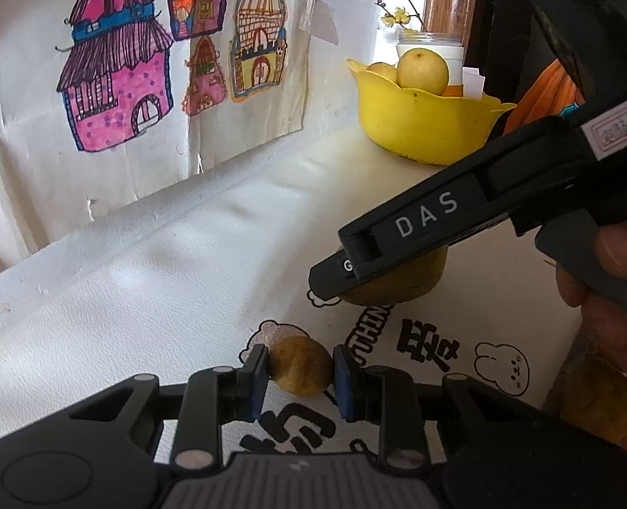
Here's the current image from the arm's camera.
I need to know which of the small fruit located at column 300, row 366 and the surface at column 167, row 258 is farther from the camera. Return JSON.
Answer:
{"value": "surface at column 167, row 258"}
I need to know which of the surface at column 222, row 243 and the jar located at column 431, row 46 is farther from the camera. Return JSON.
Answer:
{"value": "jar located at column 431, row 46"}
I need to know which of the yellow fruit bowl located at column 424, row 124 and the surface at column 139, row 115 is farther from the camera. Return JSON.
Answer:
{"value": "yellow fruit bowl located at column 424, row 124"}
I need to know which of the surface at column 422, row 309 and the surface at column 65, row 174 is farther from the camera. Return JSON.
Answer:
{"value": "surface at column 422, row 309"}
